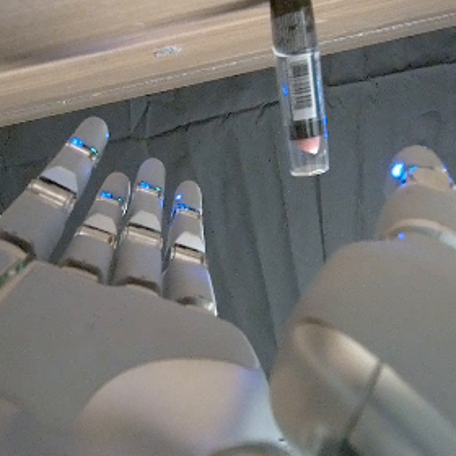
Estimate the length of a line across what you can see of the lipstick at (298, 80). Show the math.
Physical size ≈ 1.8 cm
Opposite edges: (277, 83), (321, 78)
Size in the image = √((321 − 277)² + (83 − 78)²) = 44 px
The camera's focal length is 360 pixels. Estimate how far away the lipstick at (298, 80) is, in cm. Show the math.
Distance = focal length × physical size ÷ size in the image = 360 × 1.8 ÷ 44 = 14.7 cm
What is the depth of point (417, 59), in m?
0.775
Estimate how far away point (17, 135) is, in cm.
81.9
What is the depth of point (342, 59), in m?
0.767
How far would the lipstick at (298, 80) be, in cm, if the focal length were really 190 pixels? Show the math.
Distance = focal length × physical size ÷ size in the image = 190 × 1.8 ÷ 44 = 7.8 cm
